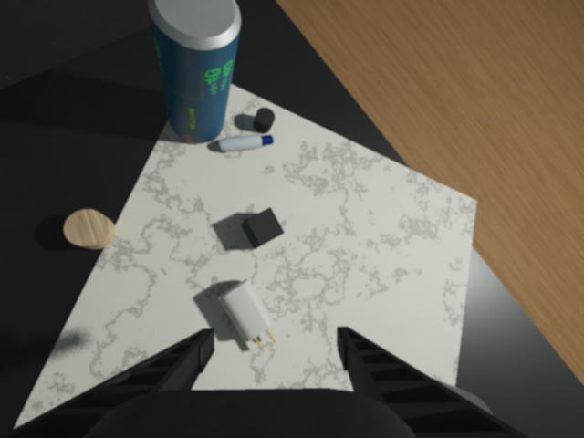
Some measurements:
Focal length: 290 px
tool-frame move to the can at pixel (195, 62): 5.1 centimeters to the left / 15.9 centimeters up / 3.3 centimeters forward
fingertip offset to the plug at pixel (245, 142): 3.9 centimeters to the left / 13.6 centimeters up / 14.4 centimeters forward
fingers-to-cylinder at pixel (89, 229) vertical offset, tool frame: 5.2 centimeters up
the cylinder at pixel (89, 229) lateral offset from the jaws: 15.0 centimeters to the left
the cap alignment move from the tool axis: 2.0 centimeters to the left / 16.0 centimeters up
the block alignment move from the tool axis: 1.9 centimeters to the left / 5.1 centimeters up
